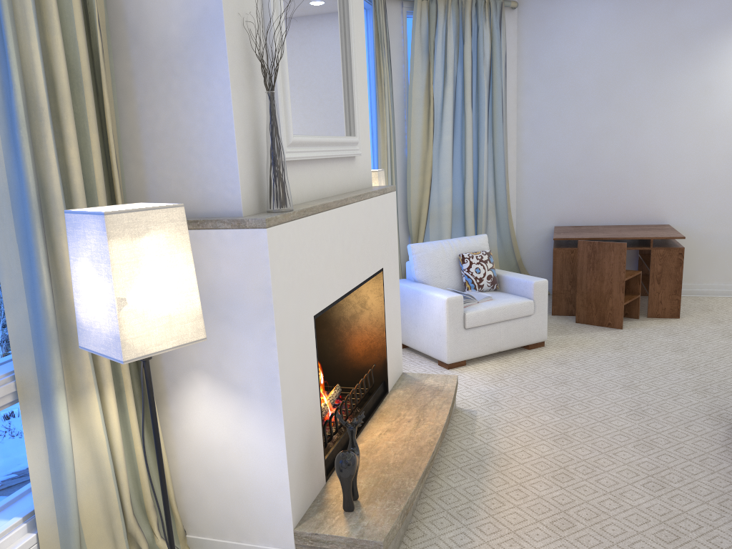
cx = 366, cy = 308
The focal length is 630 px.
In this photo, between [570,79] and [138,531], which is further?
[570,79]

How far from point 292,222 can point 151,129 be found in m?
0.48

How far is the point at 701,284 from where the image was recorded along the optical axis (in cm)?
524

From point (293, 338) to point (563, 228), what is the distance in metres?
3.90

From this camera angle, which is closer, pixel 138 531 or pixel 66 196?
pixel 66 196

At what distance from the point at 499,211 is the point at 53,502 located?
171 inches

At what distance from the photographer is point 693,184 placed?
507 centimetres

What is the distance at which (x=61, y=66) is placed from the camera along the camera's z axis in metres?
1.52

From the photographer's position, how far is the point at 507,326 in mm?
3952

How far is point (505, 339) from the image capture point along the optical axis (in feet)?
13.0

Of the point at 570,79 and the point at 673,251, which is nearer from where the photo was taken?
the point at 673,251

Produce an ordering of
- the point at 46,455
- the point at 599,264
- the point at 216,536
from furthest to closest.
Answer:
the point at 599,264 → the point at 216,536 → the point at 46,455

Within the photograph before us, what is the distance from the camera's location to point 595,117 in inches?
203

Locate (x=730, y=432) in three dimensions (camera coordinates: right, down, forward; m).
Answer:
(1.62, 0.55, 2.82)

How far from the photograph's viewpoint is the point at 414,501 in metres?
2.17

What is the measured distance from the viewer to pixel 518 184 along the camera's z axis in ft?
17.9

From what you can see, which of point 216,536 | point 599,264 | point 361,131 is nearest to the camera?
point 216,536

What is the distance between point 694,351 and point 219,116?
11.0 feet

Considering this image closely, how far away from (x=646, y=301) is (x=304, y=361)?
4.03 meters

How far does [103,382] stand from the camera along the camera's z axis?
169cm

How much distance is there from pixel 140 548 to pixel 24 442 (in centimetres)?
47

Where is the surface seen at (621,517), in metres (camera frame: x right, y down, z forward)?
(0.90, 0.74, 2.23)

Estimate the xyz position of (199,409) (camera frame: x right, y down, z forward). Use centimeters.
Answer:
(-51, 31, 195)
